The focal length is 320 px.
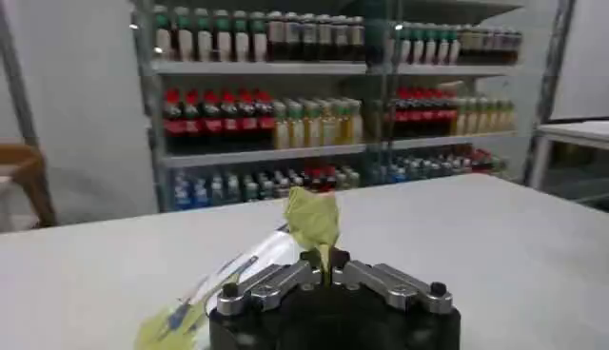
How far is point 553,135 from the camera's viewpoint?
1.600 m

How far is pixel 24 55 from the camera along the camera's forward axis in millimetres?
1451

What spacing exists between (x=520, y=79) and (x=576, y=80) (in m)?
0.754

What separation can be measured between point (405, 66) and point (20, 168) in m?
1.569

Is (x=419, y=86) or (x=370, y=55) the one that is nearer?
(x=370, y=55)

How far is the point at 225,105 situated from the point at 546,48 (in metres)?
2.243

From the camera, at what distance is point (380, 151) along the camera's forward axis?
1.426 m

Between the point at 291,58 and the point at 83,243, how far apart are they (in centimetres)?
109.2

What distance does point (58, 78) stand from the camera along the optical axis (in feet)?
4.962

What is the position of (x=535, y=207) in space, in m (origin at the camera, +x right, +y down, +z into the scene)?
(0.452, 0.057, 0.613)

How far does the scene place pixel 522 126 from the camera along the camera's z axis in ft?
7.492

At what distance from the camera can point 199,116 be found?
48.98 inches

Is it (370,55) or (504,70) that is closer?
(370,55)

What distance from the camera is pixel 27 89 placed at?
1.492 metres

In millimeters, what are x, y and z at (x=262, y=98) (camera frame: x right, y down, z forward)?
(-184, -341, 1331)

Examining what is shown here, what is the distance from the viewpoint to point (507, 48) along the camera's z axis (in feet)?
5.478

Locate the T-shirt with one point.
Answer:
(314, 222)

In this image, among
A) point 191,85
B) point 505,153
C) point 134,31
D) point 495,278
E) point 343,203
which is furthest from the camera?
point 505,153
